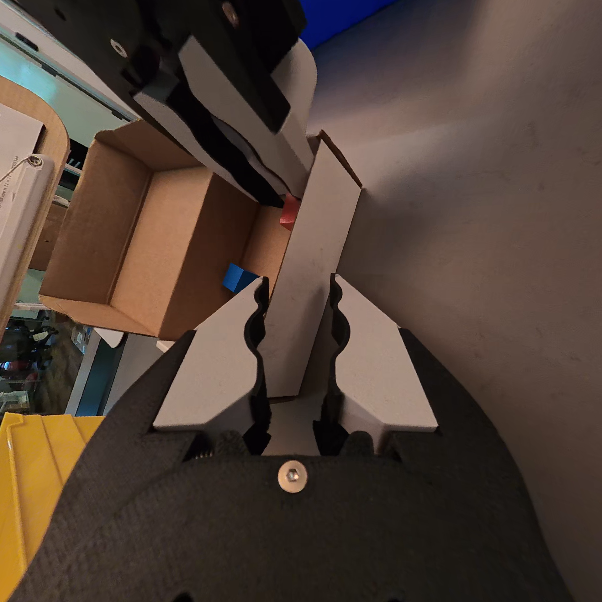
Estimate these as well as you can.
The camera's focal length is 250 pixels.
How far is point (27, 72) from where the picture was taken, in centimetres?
Approximately 274 cm.

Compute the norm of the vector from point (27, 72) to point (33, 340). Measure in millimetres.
Approximately 3625 mm.

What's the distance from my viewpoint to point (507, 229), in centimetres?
Approximately 12 cm.

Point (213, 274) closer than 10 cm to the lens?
No.

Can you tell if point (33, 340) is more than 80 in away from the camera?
Yes.

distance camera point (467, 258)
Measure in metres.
Approximately 0.13 m.

